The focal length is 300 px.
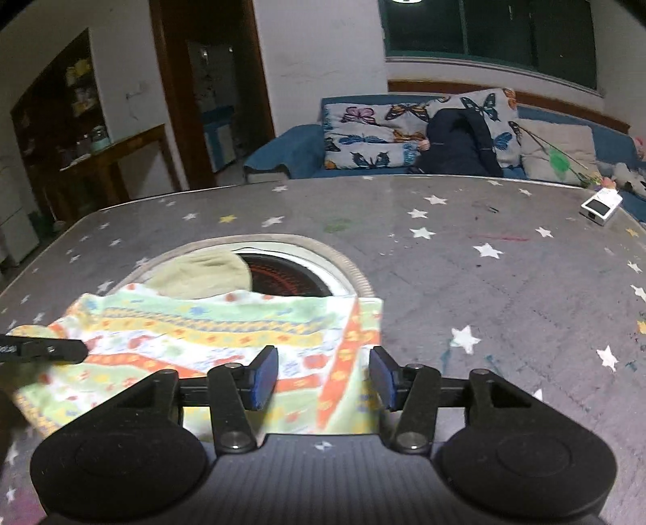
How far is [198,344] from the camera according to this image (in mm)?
177

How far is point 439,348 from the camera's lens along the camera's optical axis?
0.17 m

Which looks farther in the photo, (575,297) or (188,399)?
(575,297)

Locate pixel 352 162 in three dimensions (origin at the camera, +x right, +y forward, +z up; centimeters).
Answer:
(13.4, 134.9, 56.1)

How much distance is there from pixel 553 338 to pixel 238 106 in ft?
12.98

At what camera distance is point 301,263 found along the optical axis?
25.9cm

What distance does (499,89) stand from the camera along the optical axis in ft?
3.69

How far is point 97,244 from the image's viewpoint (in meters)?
0.37

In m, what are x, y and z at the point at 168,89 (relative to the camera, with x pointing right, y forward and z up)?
(-1.111, 1.619, 1.375)

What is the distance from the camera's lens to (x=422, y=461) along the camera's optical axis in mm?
49

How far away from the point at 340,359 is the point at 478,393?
8.6cm

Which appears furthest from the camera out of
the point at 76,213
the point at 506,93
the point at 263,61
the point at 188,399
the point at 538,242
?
the point at 76,213

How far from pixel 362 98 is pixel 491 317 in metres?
1.60

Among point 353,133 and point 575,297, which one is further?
point 353,133

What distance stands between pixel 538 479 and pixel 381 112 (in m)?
1.60

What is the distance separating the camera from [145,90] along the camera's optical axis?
162.5 cm

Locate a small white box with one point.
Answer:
(602,208)

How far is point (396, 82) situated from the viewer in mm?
1419
